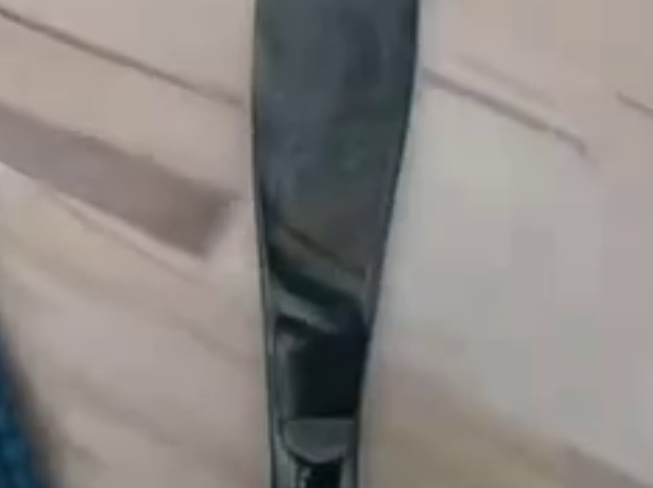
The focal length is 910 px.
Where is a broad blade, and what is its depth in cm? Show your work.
Position in the image: (319, 87)
Endpoints: (259, 182), (396, 187)
Size in pixels = √((396 − 259)² + (187 − 182)²) = 137 px
True size ≈ 1.7 cm
Distance from the camera = focal length × true size / size in pixels = 910 × 1.7 / 137 = 11.3 cm
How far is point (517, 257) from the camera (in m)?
0.113
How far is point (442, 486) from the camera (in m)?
0.113
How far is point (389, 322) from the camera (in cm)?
11.5
